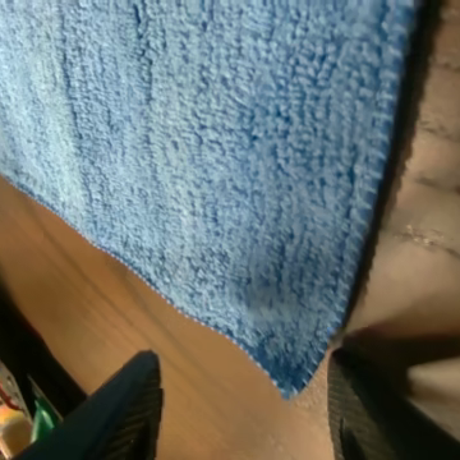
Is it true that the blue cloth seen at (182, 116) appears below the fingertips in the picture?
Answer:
No
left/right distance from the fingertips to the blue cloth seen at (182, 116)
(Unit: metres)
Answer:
Left: 0.013 metres
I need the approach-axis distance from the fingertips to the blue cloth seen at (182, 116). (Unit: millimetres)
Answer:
23 millimetres
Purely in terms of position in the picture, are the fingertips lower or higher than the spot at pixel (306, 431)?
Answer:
Higher
